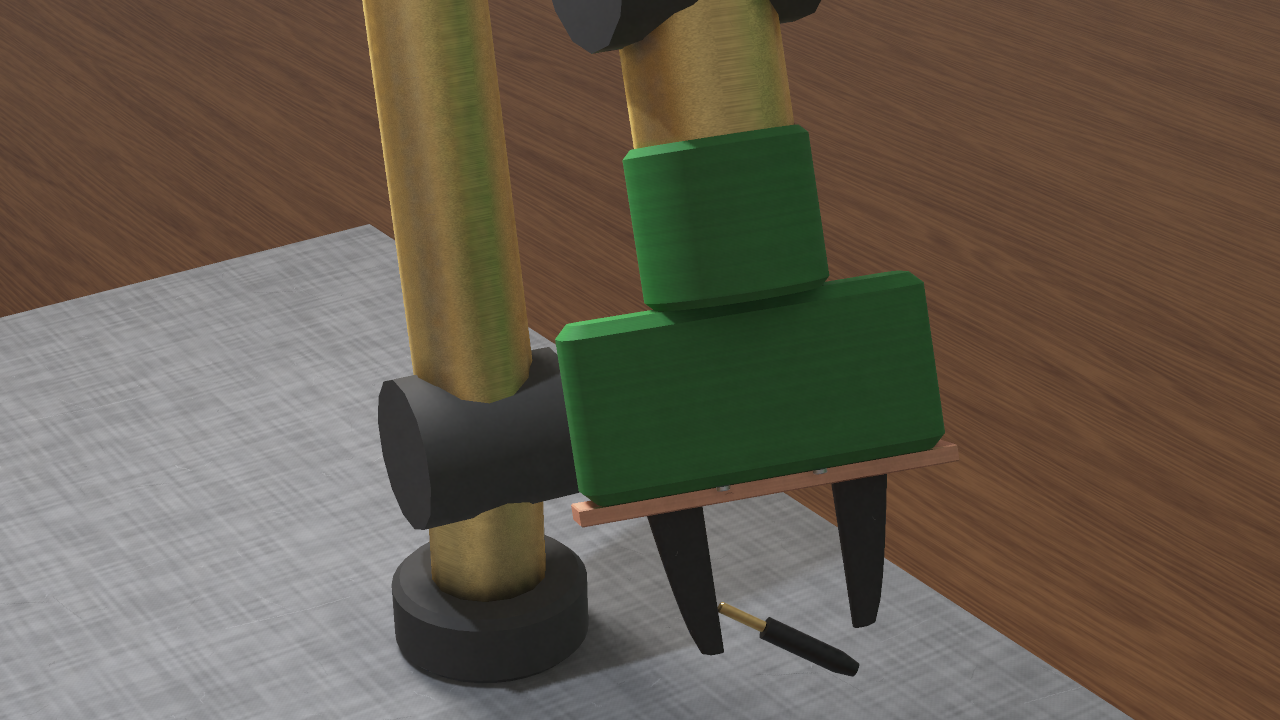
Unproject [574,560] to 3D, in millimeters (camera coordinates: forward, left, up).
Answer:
(1091, 32, -97)

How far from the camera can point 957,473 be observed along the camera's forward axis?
266.8 centimetres

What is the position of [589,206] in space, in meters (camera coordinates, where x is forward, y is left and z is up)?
(3.449, 0.077, 0.234)

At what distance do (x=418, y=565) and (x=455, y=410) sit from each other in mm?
110

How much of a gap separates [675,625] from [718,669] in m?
0.044

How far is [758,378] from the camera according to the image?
760 millimetres

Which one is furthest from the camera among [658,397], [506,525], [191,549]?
[191,549]

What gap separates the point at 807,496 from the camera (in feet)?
8.607

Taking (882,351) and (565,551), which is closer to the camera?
(882,351)

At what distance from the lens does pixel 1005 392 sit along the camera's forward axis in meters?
2.857

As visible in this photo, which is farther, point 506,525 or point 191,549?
point 191,549

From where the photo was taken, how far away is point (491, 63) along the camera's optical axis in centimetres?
100.2

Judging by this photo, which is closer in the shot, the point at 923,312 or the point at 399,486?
the point at 923,312

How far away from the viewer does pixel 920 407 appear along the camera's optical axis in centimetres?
77.0

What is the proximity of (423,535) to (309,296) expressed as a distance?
32.6cm

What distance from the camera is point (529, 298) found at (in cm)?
314.3

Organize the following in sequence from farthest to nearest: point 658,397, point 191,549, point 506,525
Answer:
1. point 191,549
2. point 506,525
3. point 658,397

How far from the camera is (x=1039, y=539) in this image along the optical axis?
252.7 centimetres

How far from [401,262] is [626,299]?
211.7 cm

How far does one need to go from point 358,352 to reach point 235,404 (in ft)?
0.309

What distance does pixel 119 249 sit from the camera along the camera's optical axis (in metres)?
3.326

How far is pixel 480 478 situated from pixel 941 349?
2014mm

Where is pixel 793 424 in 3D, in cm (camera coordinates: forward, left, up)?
(76.3, -5.2, -2.2)
